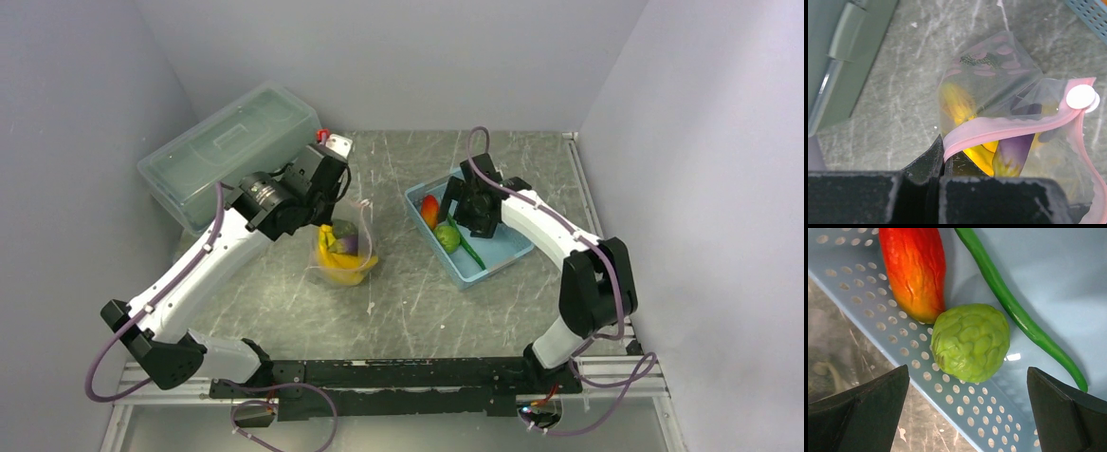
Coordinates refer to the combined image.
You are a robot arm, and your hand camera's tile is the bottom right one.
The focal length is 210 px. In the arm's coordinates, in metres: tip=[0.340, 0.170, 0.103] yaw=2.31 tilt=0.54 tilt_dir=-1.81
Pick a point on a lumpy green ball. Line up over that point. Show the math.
Lumpy green ball: at (970, 342)
Spot straight below the gripper: (977, 356)
Error right in the image ≈ -0.006 m
Error up in the image ≈ 0.011 m
Image right, in the arm's axes = (cos(yaw), sin(yaw)) = (cos(2.31), sin(2.31)) = (-0.674, 0.739)
Image up, in the arm's axes = (-sin(yaw), cos(yaw)) = (-0.739, -0.674)
Move = error right * image right + error up * image up = -0.006 * (-0.674, 0.739) + 0.011 * (-0.739, -0.674) = (-0.004, -0.012) m
New position = tip + move = (0.340, 0.170) + (-0.004, -0.012) = (0.336, 0.158) m
Distance to move = sqrt((-0.004)^2 + (-0.012)^2) = 0.013 m
Lined up to begin with (within 0.02 m)? 0.013 < 0.02, so yes
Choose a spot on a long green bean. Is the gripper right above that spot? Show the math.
Long green bean: at (1021, 320)
Spot straight below the gripper: (977, 356)
Error right in the image ≈ 0.025 m
Error up in the image ≈ 0.015 m
Image right, in the arm's axes = (cos(yaw), sin(yaw)) = (cos(2.31), sin(2.31)) = (-0.674, 0.739)
Image up, in the arm's axes = (-sin(yaw), cos(yaw)) = (-0.739, -0.674)
Move = error right * image right + error up * image up = 0.025 * (-0.674, 0.739) + 0.015 * (-0.739, -0.674) = (-0.028, 0.008) m
New position = tip + move = (0.340, 0.170) + (-0.028, 0.008) = (0.312, 0.178) m
Distance to move = sqrt((-0.028)^2 + 0.008^2) = 0.029 m
Lined up (within 0.02 m)? 0.029 >= 0.02, so no
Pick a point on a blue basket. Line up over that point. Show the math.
Blue basket: at (960, 408)
Spot straight below the gripper: (977, 356)
Error right in the image ≈ -0.019 m
Error up in the image ≈ -0.059 m
Image right, in the arm's axes = (cos(yaw), sin(yaw)) = (cos(2.31), sin(2.31)) = (-0.674, 0.739)
Image up, in the arm's axes = (-sin(yaw), cos(yaw)) = (-0.739, -0.674)
Move = error right * image right + error up * image up = -0.019 * (-0.674, 0.739) + (-0.059) * (-0.739, -0.674) = (0.056, 0.026) m
New position = tip + move = (0.340, 0.170) + (0.056, 0.026) = (0.396, 0.196) m
Distance to move = sqrt(0.056^2 + 0.026^2) = 0.062 m
Lined up to begin with (within 0.02 m)? 0.062 >= 0.02, so no
